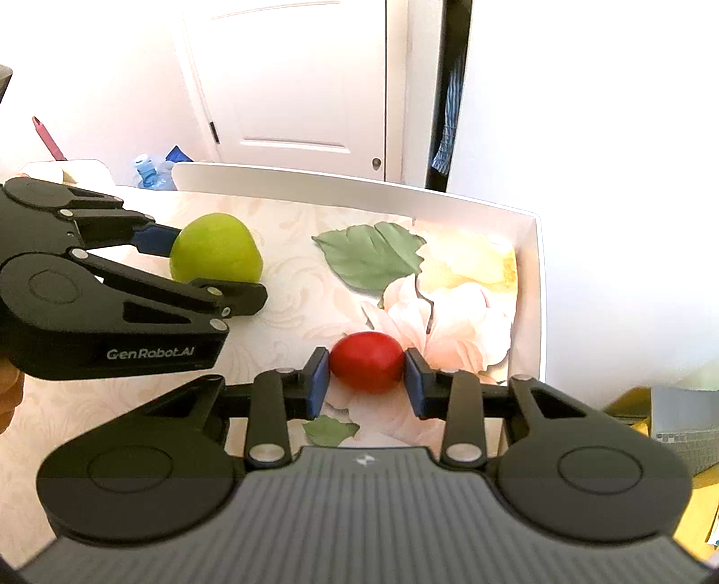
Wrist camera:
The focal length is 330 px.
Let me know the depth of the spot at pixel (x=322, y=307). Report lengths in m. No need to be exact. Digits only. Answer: 0.19
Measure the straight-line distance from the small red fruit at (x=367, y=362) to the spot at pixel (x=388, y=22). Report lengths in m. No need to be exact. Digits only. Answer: 0.99
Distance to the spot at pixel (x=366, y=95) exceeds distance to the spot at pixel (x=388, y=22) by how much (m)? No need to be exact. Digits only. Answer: 0.23
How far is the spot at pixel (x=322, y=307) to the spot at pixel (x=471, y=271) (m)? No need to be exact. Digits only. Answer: 0.09
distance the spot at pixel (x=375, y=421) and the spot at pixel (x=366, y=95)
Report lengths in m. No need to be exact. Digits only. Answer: 1.07
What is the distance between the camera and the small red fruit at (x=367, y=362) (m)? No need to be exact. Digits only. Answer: 0.13
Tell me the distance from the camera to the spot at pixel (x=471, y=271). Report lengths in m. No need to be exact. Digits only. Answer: 0.19
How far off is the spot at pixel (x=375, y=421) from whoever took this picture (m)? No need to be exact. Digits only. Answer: 0.15
